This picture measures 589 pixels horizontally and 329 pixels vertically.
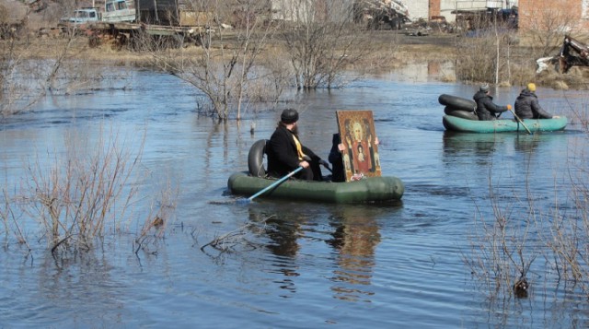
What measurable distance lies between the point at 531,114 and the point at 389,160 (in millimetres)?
5777

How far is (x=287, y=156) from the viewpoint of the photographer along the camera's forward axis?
14.0 meters

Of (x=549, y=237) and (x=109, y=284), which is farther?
(x=549, y=237)

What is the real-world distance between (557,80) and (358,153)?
24183 millimetres

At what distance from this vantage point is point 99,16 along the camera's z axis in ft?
200

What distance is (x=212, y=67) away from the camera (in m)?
25.4

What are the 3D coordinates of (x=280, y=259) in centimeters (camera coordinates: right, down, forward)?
(-15, 103, 1088)

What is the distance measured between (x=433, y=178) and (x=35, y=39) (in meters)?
23.7

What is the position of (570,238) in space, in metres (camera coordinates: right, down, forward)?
(2.59, 0.69, 9.43)

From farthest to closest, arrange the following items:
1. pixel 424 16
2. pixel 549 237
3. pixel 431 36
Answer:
pixel 424 16
pixel 431 36
pixel 549 237

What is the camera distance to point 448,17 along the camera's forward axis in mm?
74688

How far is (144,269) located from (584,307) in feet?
14.4

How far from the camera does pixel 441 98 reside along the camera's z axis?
23188mm

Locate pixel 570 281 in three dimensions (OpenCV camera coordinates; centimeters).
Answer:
(259, 110, 944)

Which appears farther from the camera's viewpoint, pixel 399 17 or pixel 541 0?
pixel 399 17

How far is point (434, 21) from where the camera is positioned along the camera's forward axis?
2768 inches

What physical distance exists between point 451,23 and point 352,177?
5815 centimetres

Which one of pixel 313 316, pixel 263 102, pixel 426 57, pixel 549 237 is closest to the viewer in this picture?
pixel 313 316

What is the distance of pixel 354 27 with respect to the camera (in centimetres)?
3525

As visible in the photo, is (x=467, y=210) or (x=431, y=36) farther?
(x=431, y=36)

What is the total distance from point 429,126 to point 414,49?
30440 millimetres

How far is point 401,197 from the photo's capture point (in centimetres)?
1458

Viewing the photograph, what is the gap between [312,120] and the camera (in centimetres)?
2572
